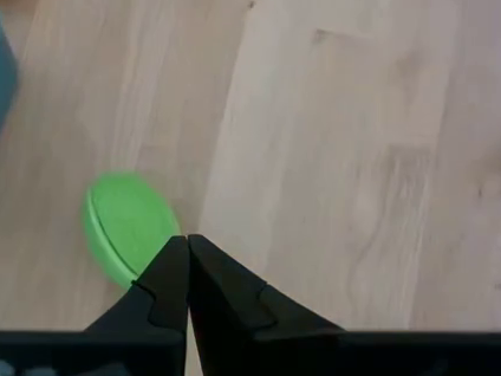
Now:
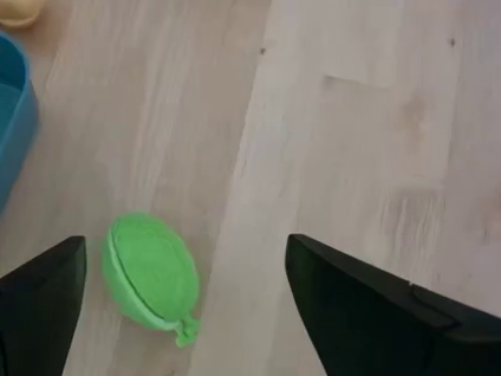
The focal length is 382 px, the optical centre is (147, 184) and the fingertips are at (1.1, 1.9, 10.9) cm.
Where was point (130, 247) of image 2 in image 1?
[110, 207]
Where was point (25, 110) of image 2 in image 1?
out of view
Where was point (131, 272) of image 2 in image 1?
[111, 232]
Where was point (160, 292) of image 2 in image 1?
[141, 253]
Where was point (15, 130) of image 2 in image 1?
out of view
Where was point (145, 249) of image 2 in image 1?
[126, 209]
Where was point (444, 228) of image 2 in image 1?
[437, 187]
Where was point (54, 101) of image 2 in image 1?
[34, 62]
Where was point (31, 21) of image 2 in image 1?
out of view
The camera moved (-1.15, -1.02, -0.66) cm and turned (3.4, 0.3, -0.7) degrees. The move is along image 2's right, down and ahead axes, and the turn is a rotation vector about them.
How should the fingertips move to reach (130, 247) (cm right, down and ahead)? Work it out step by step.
Match in image 1: (110, 207)
Lens distortion: small
Without the rotation = (110, 207) rotated by (-3.4, -0.3, 0.7) degrees = (107, 229)
Disparity in x = 107 - 130 = -23 px
Pixels from centre = 107 - 147 = -40 px
Depth = (focal length * move right - pixels from centre * move ahead) / disparity = (382 * (-1.15) - (-40) * (-0.66)) / (-23) = (-439.3 - 26.4) / (-23) = -465.7 / (-23) = 20.2 cm
Right of the camera = (x - centre x) * depth / focal length = (130 - 147) * 20.2 / 382 = -0.9 cm
Down from the camera = (y - centre y) * depth / focal length = (247 - 184) * 20.2 / 382 = 3.3 cm
Offset = (right, down, depth) - fingertips = (-0.9, 3.3, 20.2) - (1.1, 1.9, 10.9) = (-2.0, 1.4, 9.3) cm
Between the fingers? no
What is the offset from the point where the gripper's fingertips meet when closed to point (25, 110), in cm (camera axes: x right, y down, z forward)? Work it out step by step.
Match in image 1: out of view, so can't triangulate
Depth: about 20.7 cm
Right of the camera = (x - centre x) * depth / focal length = (25 - 147) * 20.7 / 382 = -6.6 cm
Down from the camera = (y - centre y) * depth / focal length = (110 - 184) * 20.7 / 382 = -4.0 cm
Offset = (right, down, depth) - fingertips = (-6.6, -4.0, 20.7) - (1.1, 1.9, 10.9) = (-7.7, -5.9, 9.8) cm
Between the fingers? no
